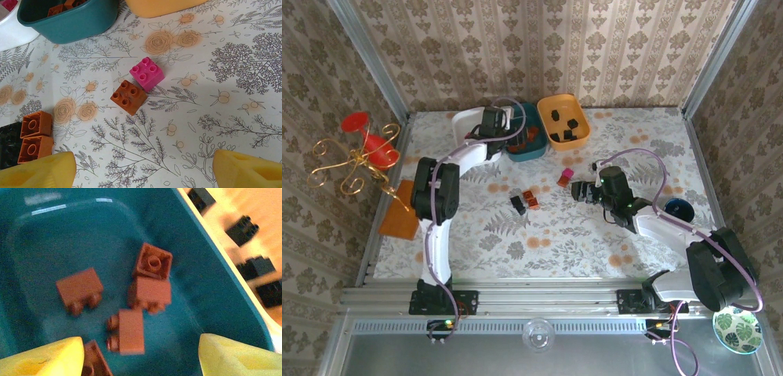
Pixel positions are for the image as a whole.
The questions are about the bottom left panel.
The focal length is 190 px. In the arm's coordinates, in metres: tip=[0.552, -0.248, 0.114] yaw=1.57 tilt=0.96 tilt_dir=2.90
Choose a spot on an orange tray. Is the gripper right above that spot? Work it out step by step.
Orange tray: pixel (229, 210)
Spot straight below the gripper: (115, 354)
Error right in the picture ≈ 0.171 m
Error up in the picture ≈ 0.206 m
Picture right, in the arm's axes = (cos(yaw), sin(yaw)) = (cos(1.57), sin(1.57)) = (0.001, 1.000)
Picture up, in the arm's axes = (-sin(yaw), cos(yaw)) = (-1.000, 0.001)
Move = error right × picture right + error up × picture up = 0.171 × (0.001, 1.000) + 0.206 × (-1.000, 0.001) = (-0.206, 0.171) m
Goal = tip + move = (0.552, -0.248) + (-0.206, 0.171) = (0.346, -0.077) m
Length of the move = √((-0.206)² + 0.171²) = 0.268 m
Lined up (within 0.02 m)? 0.268 ≥ 0.02, so no
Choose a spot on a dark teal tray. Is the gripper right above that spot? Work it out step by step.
Dark teal tray: pixel (7, 254)
Spot straight below the gripper: (115, 354)
Error right in the picture ≈ -0.095 m
Error up in the picture ≈ 0.078 m
Picture right, in the arm's axes = (cos(yaw), sin(yaw)) = (cos(1.57), sin(1.57)) = (0.001, 1.000)
Picture up, in the arm's axes = (-sin(yaw), cos(yaw)) = (-1.000, 0.001)
Move = error right × picture right + error up × picture up = -0.095 × (0.001, 1.000) + 0.078 × (-1.000, 0.001) = (-0.078, -0.095) m
Goal = tip + move = (0.552, -0.248) + (-0.078, -0.095) = (0.474, -0.343) m
Length of the move = √((-0.078)² + (-0.095)²) = 0.123 m
Lined up (within 0.02 m)? 0.123 ≥ 0.02, so no
